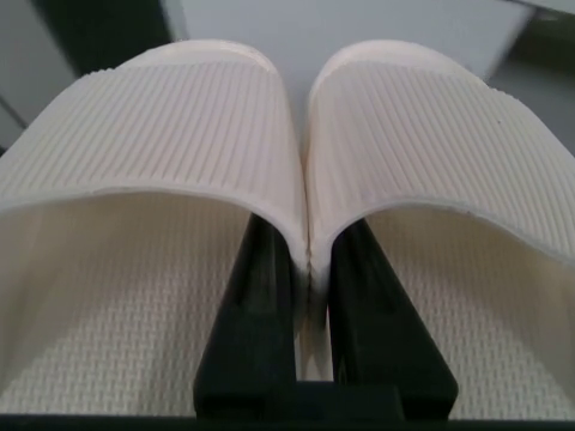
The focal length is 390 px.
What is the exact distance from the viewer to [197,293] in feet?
0.67

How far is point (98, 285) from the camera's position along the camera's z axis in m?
0.21

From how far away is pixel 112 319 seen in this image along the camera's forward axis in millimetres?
202

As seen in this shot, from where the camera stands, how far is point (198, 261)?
0.692ft

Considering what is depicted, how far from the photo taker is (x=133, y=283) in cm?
21.0

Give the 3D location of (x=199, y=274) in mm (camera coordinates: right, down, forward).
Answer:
(-47, 32, 209)

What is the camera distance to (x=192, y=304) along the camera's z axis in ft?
0.66

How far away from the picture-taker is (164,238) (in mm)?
216

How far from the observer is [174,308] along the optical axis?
20.3cm

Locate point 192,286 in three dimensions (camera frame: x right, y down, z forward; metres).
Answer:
(-0.050, 0.038, 0.206)

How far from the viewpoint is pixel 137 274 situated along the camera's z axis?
0.21 metres
